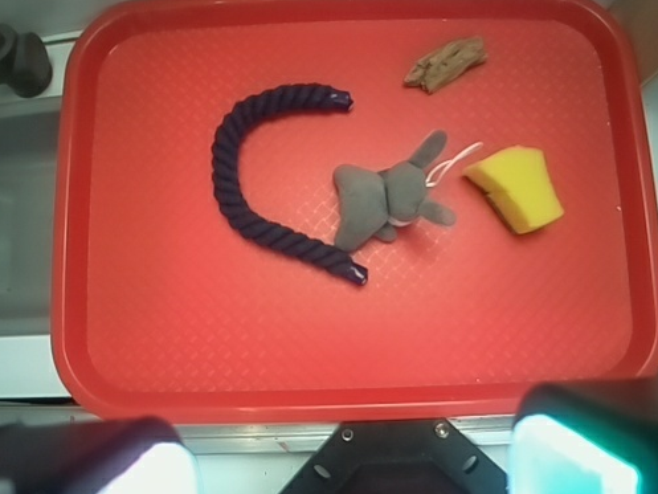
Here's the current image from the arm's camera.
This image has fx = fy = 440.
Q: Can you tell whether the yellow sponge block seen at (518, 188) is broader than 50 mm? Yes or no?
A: no
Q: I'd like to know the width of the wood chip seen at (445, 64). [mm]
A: 25 mm
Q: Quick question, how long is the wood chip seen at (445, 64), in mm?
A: 63 mm
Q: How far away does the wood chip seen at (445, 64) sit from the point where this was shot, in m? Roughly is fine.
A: 0.30 m
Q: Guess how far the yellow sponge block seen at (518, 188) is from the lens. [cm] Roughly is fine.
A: 28 cm
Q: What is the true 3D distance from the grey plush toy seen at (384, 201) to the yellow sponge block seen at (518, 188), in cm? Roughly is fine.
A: 9 cm
